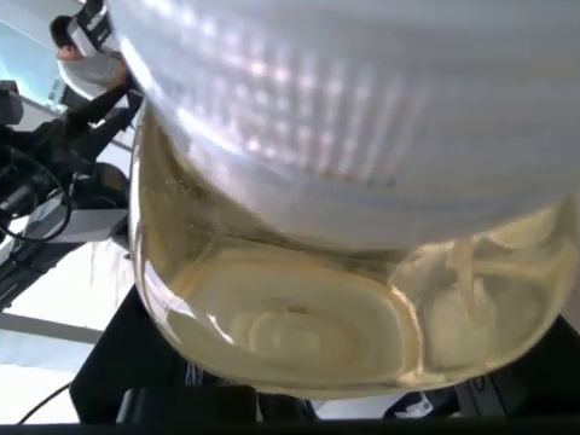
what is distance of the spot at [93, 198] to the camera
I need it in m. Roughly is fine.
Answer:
Around 0.49 m.
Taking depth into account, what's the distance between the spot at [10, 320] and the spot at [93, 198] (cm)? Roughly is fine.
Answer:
About 135 cm.
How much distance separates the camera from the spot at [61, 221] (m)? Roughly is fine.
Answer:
0.47 m.
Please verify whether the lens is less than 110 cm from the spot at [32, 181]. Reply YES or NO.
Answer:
YES
